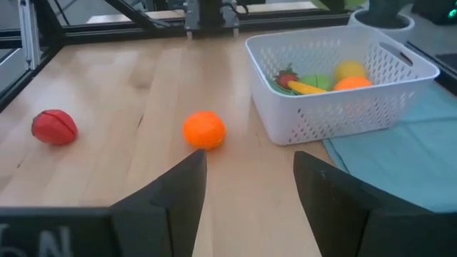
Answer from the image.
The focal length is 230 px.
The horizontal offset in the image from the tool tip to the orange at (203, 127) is 4 centimetres to the left.
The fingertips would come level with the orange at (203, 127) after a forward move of 16 centimetres.
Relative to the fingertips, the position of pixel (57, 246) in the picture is lower.
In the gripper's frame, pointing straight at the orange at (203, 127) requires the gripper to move down.
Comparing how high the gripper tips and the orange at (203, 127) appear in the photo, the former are lower.
